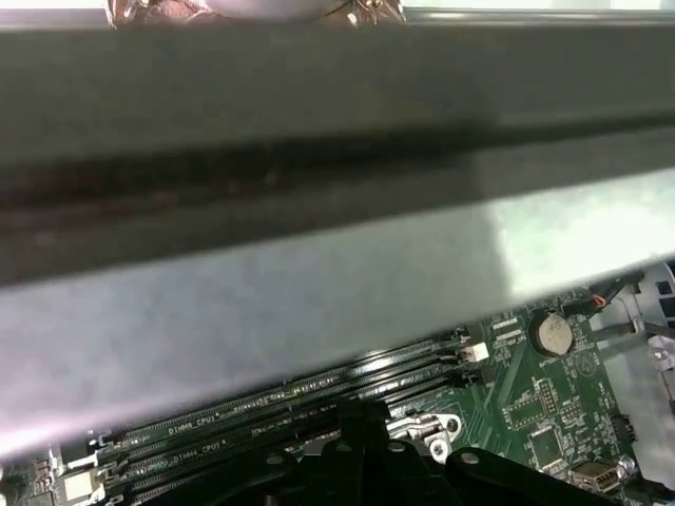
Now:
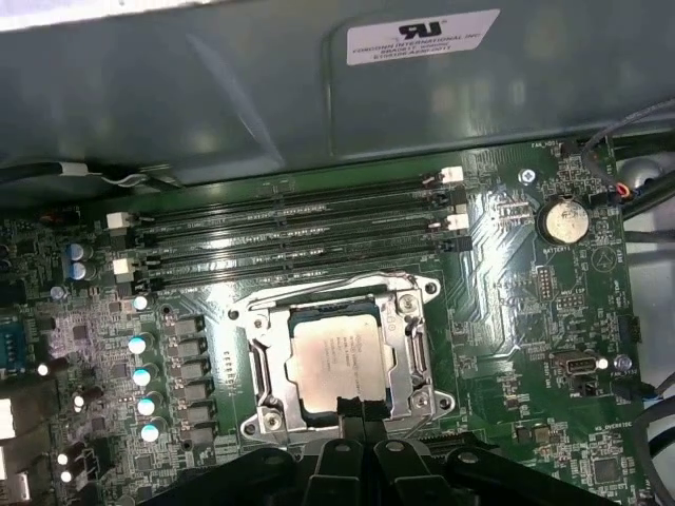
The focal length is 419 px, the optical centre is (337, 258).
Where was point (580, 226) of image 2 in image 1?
[566, 336]
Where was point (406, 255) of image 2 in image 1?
[423, 393]
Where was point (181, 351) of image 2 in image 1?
out of view
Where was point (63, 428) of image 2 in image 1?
out of view
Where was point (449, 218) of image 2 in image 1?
[468, 350]
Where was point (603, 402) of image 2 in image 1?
out of view
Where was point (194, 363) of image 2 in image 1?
out of view
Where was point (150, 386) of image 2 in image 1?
out of view
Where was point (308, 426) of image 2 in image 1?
out of view
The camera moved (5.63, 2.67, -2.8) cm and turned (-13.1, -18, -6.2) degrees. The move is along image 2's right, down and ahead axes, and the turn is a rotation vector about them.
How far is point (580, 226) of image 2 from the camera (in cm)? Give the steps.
Match in image 1: (566, 336)
Lens distortion: small
With the camera's turn undone = (566, 336) rotated by (13.1, 18, 6.2) degrees = (762, 285)
Parallax in x = 762 − 580 = 182 px
Pixels from centre = 762 − 337 = 425 px
Depth = (focal length × move right − pixels from centre × move ahead) ÷ parallax = (419 × 5.63 − 425 × (-2.8)) ÷ 182 = (2358.97 − (-1190)) ÷ 182 = 3548.97 ÷ 182 = 19.5 cm
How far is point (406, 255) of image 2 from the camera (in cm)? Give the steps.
Match in image 1: (423, 393)
Lens distortion: small
With the camera's turn undone = (423, 393) rotated by (13.1, 18, 6.2) degrees = (555, 318)
Parallax in x = 555 − 406 = 149 px
Pixels from centre = 555 − 337 = 218 px
Depth = (focal length × move right − pixels from centre × move ahead) ÷ parallax = (419 × 5.63 − 218 × (-2.8)) ÷ 149 = (2358.97 − (-610.4)) ÷ 149 = 2969.37 ÷ 149 = 19.9 cm
